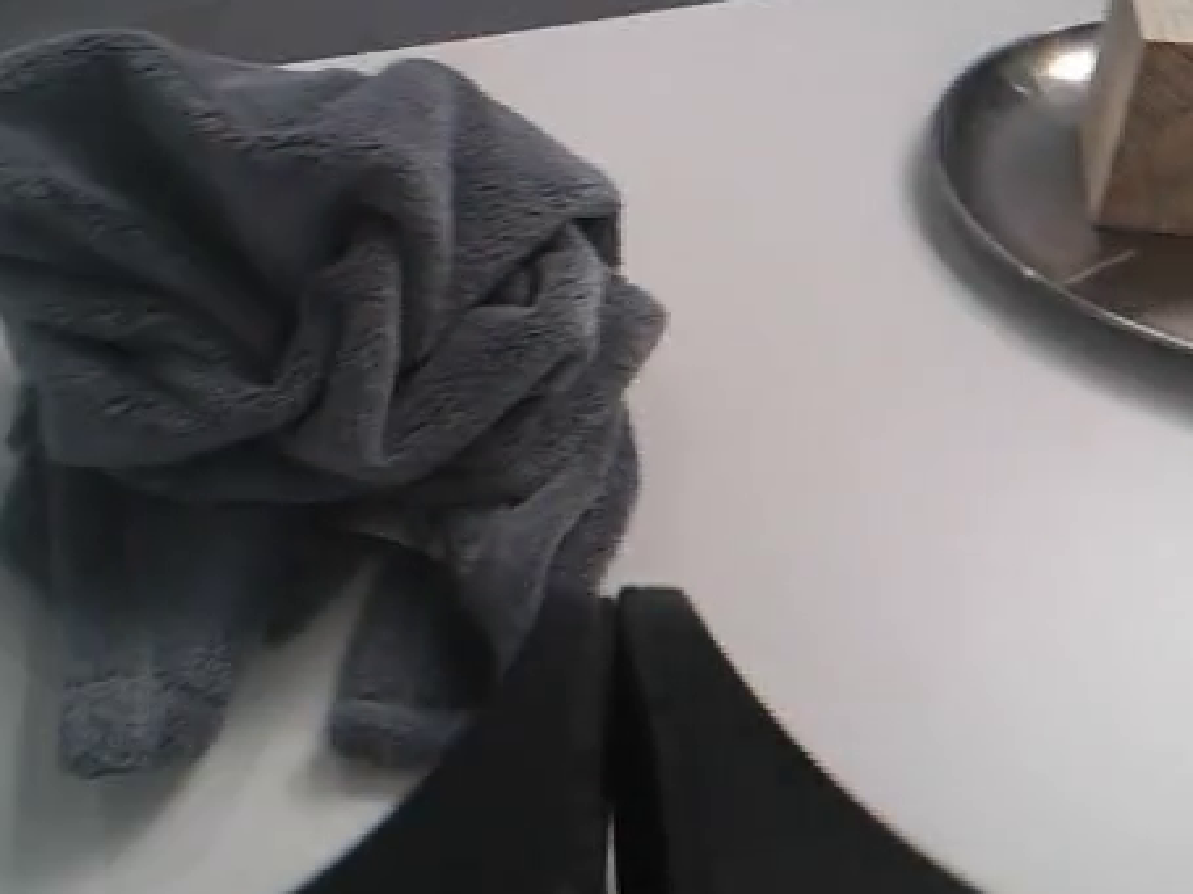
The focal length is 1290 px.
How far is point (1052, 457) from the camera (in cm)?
41.6
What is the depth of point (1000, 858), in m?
0.314
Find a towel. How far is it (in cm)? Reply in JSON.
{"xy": [321, 313], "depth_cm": 33.5}
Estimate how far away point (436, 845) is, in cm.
7.3
